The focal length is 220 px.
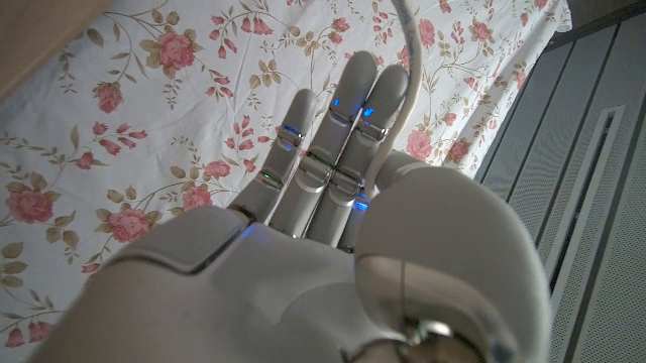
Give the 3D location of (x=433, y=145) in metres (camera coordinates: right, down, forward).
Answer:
(0.287, -0.109, 0.604)

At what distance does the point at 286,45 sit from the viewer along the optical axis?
45.7 centimetres

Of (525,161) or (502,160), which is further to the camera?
(502,160)

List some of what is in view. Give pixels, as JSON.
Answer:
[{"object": "cable", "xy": [414, 46]}]

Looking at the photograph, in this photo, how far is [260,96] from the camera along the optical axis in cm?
44.4

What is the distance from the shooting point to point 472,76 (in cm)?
65.0

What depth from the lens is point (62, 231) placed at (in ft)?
1.131

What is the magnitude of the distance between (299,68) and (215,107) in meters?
0.184

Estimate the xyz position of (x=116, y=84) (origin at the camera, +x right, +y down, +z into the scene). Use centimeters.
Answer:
(-33.7, -15.6, 36.0)

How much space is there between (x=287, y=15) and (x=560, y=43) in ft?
7.557

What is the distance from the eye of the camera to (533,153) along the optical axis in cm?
135.4

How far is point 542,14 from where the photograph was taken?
2.529 feet

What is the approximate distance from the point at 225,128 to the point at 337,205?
384 mm

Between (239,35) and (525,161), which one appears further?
(525,161)

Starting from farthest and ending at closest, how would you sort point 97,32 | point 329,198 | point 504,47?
point 504,47 > point 97,32 > point 329,198

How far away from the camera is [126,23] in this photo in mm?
358

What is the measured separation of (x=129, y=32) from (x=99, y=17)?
3.7 cm

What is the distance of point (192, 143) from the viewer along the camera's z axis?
405 millimetres
